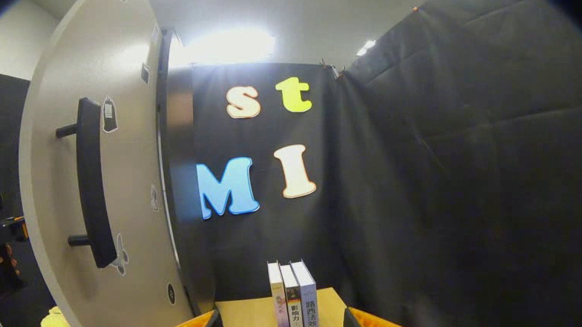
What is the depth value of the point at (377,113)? ~41.3 in
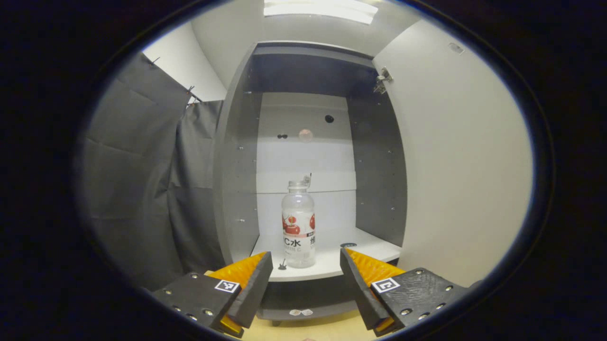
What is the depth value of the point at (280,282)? ~8.3 in
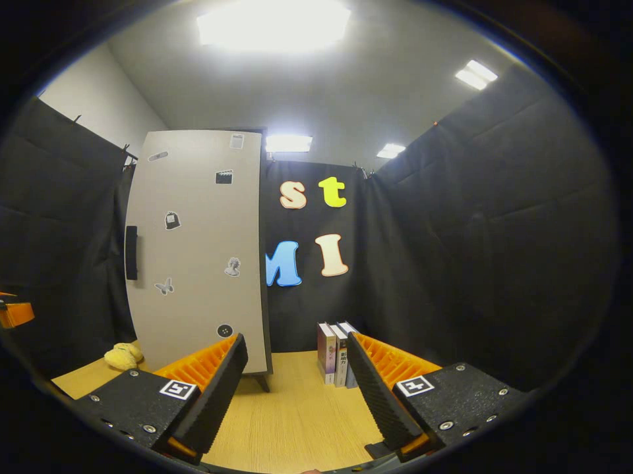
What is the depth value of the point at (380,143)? ~116.0 in
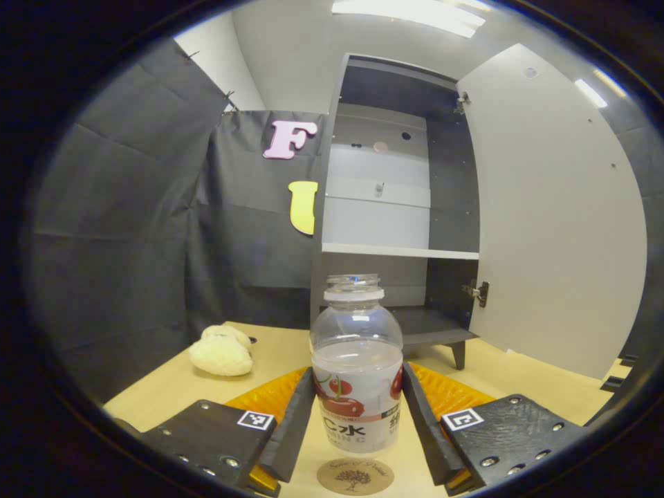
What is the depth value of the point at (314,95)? ~88.0 in
